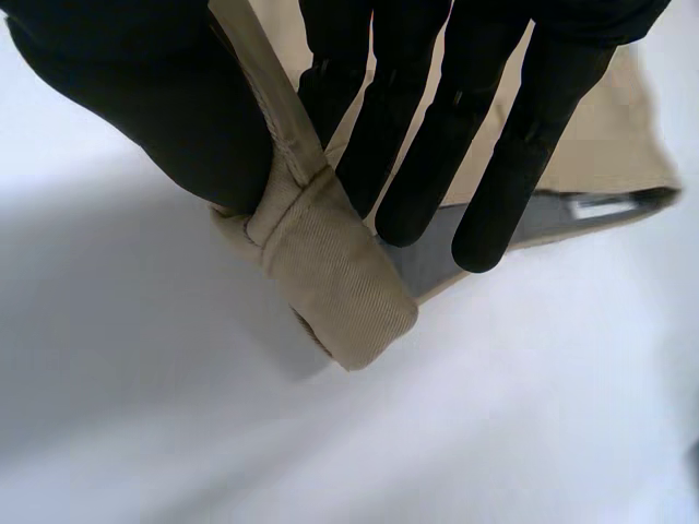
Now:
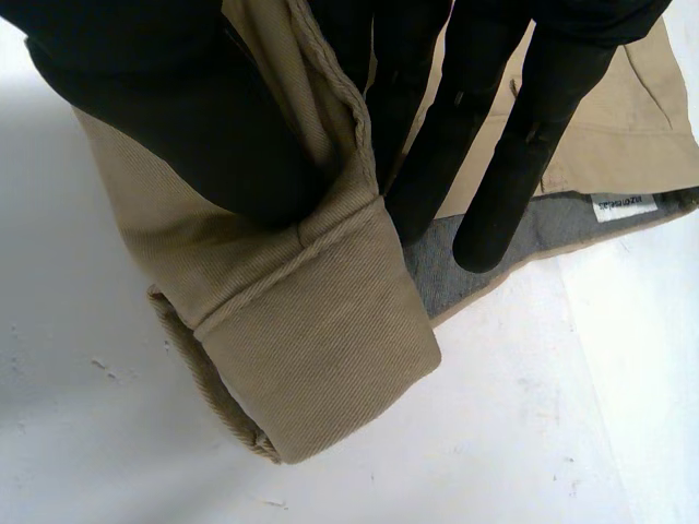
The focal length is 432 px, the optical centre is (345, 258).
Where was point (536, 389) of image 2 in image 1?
[441, 432]
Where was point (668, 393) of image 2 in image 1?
[590, 416]
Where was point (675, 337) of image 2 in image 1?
[597, 360]
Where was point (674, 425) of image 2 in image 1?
[597, 447]
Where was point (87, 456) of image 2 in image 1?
out of view
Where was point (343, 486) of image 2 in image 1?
out of view
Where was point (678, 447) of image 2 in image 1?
[603, 467]
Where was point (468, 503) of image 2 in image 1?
out of view
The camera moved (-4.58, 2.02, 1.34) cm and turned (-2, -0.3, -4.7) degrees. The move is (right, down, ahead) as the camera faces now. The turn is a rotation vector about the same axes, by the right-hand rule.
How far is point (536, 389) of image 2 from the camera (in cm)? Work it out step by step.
Same point in image 1: (441, 432)
Lens distortion: small
With the camera's turn undone = (441, 432) rotated by (2, 0.3, 4.7) degrees = (428, 422)
Parallax in x = 428 - 536 = -108 px
Pixels from centre = 428 - 345 = 83 px
Depth = (focal length · move right - pixels from centre · move ahead) / parallax = (432 · (-4.58) - 83 · 1.34) / (-108) = (-1978.56 - 111.22) / (-108) = -2089.78 / (-108) = 19.3 cm
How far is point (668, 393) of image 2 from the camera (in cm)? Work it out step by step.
Same point in image 1: (590, 416)
Lens distortion: small
With the camera's turn undone = (590, 416) rotated by (2, 0.3, 4.7) degrees = (577, 419)
Parallax in x = 577 - 668 = -91 px
Pixels from centre = 577 - 345 = 232 px
Depth = (focal length · move right - pixels from centre · move ahead) / parallax = (432 · (-4.58) - 232 · 1.34) / (-91) = (-1978.56 - 310.88) / (-91) = -2289.44 / (-91) = 25.2 cm
